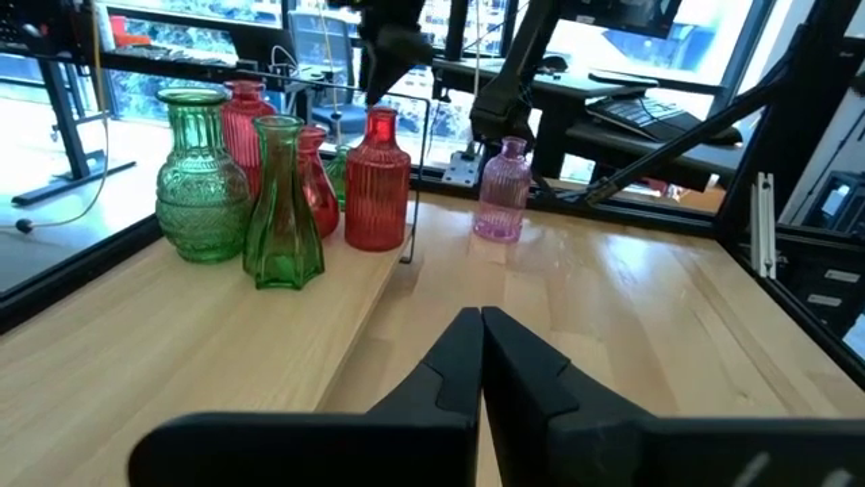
(1) Of two statements, 'the green vase seen at (x=284, y=254) is left of the centre' and 'the green vase seen at (x=284, y=254) is right of the centre', which is true, the first or the second?
Solution: The first.
(2) If a rail moved the gripper sideways until it reached the green vase seen at (x=284, y=254), would it carry the gripper left or right in the camera image?
Solution: Left.
